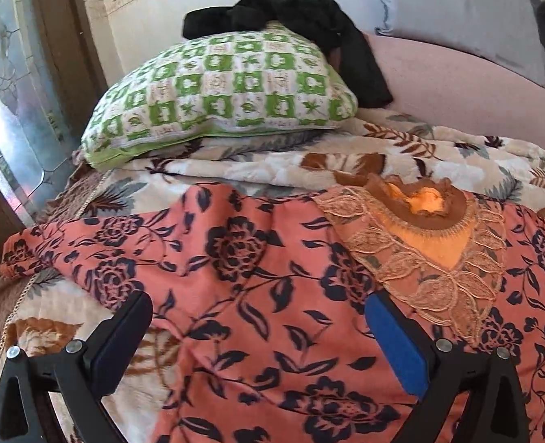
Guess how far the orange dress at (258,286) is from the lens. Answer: Around 21.1 centimetres
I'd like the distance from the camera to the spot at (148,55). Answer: Around 73.0 centimetres
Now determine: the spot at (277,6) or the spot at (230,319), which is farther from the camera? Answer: The spot at (277,6)
